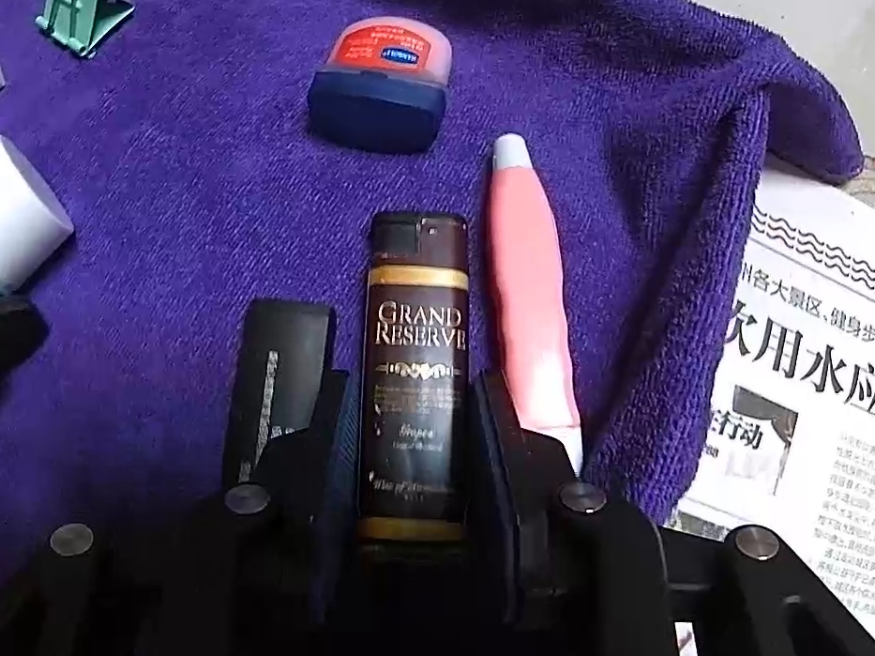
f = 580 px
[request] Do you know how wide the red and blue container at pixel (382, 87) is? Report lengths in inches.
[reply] ~1.4 inches.
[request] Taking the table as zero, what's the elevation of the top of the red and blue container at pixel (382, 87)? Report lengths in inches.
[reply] ~0.9 inches.
